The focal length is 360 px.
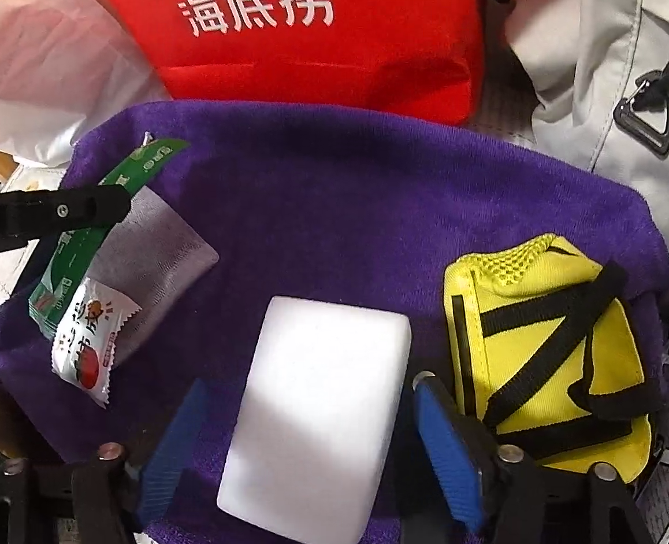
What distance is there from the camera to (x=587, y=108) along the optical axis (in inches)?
5.12

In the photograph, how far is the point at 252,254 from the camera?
0.176 m

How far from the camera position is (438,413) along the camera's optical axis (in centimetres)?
9.3

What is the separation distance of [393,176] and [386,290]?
0.201 ft

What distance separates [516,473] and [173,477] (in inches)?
3.36

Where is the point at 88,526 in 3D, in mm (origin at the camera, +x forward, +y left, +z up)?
(42, 46, -48)

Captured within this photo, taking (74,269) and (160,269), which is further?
(160,269)

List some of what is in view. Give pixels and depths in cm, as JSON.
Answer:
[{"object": "white foam block", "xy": [317, 424], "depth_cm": 10.2}, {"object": "purple towel", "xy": [361, 195], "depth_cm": 18.1}]

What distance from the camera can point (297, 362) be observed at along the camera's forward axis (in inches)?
4.37

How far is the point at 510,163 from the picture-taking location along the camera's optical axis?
14.8 centimetres

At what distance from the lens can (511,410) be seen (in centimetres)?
10.8

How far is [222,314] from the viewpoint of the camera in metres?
0.164

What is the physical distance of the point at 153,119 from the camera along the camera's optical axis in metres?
0.210

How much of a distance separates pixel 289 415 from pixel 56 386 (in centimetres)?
15.1

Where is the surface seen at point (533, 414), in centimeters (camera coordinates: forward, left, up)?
(10.2, -7.0, -4.8)

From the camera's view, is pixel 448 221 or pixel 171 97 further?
pixel 171 97

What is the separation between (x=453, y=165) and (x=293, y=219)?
0.085m

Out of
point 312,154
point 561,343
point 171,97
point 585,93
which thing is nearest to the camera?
point 561,343
